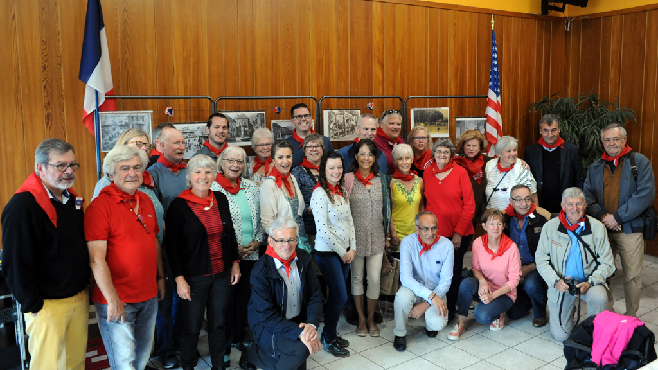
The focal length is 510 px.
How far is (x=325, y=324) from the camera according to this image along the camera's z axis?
13.7ft

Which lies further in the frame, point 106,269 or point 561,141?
point 561,141

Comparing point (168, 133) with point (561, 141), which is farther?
point (561, 141)

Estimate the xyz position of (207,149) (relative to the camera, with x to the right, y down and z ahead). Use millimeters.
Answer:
(-1089, -319, 4535)

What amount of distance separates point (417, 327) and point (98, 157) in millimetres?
3384

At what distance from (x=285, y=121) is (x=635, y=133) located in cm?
509

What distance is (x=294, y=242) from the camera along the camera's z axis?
341cm

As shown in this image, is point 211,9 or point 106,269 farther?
point 211,9

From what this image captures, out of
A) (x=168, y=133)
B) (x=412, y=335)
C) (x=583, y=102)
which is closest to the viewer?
(x=168, y=133)

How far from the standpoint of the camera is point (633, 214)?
4.55 metres

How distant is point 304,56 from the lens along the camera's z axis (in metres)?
6.08

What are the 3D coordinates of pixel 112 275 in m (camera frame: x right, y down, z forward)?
(-1.28, 0.53, 3.00)

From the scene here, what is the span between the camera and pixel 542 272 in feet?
14.5

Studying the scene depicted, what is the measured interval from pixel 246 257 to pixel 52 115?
245 cm

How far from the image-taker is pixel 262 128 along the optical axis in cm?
470

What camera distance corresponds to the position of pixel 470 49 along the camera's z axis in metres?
7.34

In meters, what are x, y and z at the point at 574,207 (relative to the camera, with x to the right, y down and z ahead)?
(2.05, 0.19, 4.24)

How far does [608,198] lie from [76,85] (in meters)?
5.14

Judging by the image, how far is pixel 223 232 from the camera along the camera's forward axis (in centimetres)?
354

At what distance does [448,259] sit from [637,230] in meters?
1.85

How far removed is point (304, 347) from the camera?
3.34m

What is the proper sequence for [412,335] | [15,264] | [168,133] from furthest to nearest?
[412,335] → [168,133] → [15,264]

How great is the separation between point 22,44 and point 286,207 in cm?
287
